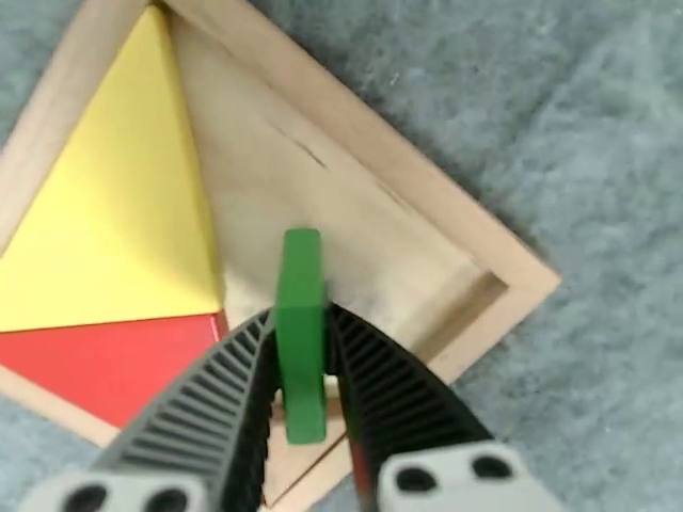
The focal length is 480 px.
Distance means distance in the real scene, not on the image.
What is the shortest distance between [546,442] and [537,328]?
0.04 metres

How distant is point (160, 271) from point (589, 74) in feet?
0.34

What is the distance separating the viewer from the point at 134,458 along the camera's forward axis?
0.08m

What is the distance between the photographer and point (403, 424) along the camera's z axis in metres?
0.09

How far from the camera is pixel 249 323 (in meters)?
0.11

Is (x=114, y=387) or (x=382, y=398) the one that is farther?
(x=114, y=387)

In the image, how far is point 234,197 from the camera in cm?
11.3

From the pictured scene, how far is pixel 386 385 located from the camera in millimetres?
94

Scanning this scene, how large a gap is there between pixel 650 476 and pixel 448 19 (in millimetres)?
156

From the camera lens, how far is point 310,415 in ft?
0.37

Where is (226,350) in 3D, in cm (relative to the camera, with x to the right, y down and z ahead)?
(-2.2, 2.1, 10.2)

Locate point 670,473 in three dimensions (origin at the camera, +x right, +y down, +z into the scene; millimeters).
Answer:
(111, 73, 157)

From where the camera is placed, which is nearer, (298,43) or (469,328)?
(298,43)

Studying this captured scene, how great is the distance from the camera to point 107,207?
10.7cm

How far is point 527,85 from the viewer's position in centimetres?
10.3

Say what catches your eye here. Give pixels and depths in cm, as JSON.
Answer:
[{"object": "yellow triangle", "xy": [118, 203], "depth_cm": 10.6}, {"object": "square wooden tray", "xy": [407, 177], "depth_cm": 10.6}, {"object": "red triangle", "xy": [108, 357], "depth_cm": 12.5}]

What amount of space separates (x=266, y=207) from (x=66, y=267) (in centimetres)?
4.8

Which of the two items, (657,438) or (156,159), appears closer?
(156,159)
